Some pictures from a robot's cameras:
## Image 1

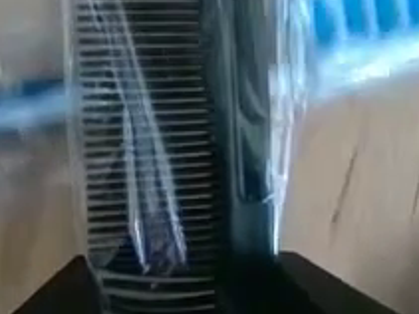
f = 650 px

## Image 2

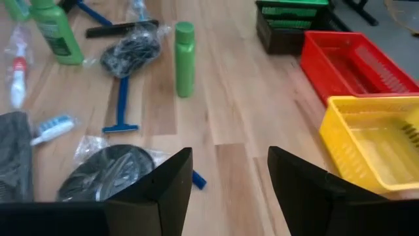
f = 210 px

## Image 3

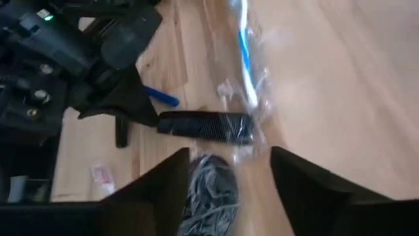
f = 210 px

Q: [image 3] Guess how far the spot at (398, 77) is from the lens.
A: 5.5 inches, roughly.
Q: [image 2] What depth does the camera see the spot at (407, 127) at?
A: Looks like 11.6 inches.
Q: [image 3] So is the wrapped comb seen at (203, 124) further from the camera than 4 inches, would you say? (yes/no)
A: yes
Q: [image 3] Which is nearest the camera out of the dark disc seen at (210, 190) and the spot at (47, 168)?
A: The dark disc seen at (210, 190), I think.
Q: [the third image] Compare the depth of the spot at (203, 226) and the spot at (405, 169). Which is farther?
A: That's the spot at (203, 226).
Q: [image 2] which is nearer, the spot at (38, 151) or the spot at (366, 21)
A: Pretty sure it's the spot at (38, 151).
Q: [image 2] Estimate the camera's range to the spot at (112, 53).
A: Estimated at 12.0 inches.
